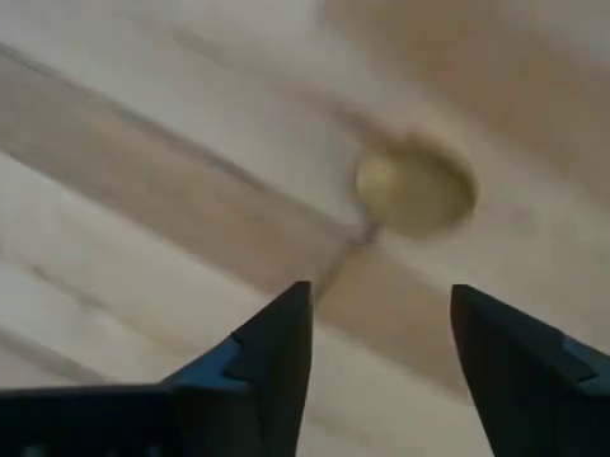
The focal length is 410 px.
At what distance from the camera does the spot at pixel (488,141) appear, in meters? Answer in JSON. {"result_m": 0.13}
Which of these two is further from the camera: the spot at pixel (328,317), the spot at pixel (590,246)? Answer in JSON. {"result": "spot at pixel (328,317)"}
Distance between the spot at pixel (498,215) and the gold spoon at (407,193) please
(Unit: meters) Answer in JSON. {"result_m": 0.03}
Q: distance between the spot at pixel (403,97) and the spot at pixel (328,317), in meters? Answer in JSON. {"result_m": 0.09}
What is the distance between the camera and the gold spoon at (407,193), in meters? Answer in JSON. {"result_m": 0.14}
